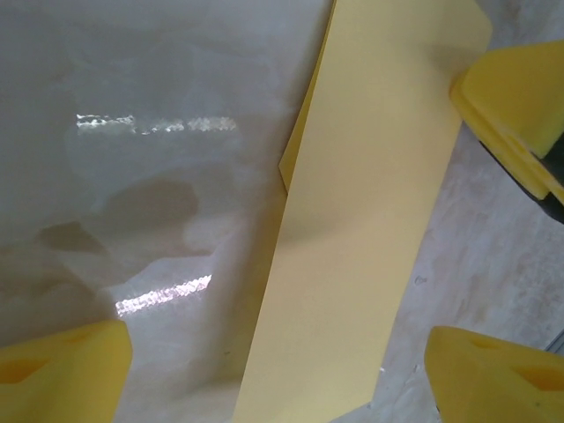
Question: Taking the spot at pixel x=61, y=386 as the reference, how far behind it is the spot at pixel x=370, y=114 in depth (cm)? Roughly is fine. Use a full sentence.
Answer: Subtracting the depth of the spot at pixel x=61, y=386 from that of the spot at pixel x=370, y=114 gives 7 cm.

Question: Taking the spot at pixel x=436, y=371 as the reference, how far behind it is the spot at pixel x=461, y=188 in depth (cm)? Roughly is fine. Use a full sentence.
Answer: Subtracting the depth of the spot at pixel x=436, y=371 from that of the spot at pixel x=461, y=188 gives 11 cm.

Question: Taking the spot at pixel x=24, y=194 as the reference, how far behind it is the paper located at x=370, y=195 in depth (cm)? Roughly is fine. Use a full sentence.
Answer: Subtracting the depth of the spot at pixel x=24, y=194 from that of the paper located at x=370, y=195 gives 7 cm.

